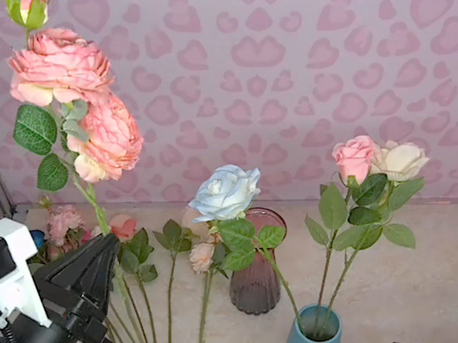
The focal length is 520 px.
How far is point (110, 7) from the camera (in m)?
0.92
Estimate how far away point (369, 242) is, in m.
0.73
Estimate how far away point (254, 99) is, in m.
1.06
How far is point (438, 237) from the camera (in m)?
1.18
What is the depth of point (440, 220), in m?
1.21
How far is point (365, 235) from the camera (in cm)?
72.8
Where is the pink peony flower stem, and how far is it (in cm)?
(63, 219), 104.6 cm
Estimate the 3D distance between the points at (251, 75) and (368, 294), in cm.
50.2
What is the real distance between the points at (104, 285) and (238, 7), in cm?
64.5
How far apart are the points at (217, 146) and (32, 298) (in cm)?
77.6
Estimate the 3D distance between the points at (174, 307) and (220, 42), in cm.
51.8
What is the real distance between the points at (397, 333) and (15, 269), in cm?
78.8
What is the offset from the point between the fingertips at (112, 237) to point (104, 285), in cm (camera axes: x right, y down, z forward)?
-0.6, 4.7, -1.0
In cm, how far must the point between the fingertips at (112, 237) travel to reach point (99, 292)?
5.6
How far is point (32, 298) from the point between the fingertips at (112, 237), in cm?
10.9
